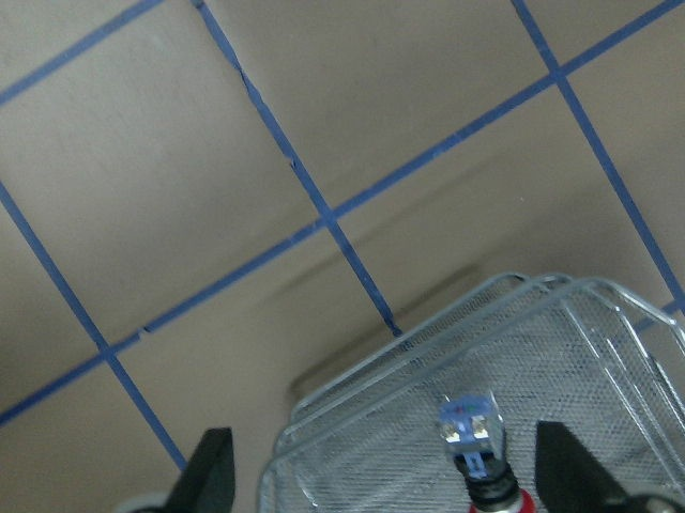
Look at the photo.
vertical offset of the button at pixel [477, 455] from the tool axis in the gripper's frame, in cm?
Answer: 9.2 cm down
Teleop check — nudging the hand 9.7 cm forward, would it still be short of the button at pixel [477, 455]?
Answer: Yes
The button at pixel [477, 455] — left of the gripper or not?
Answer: No
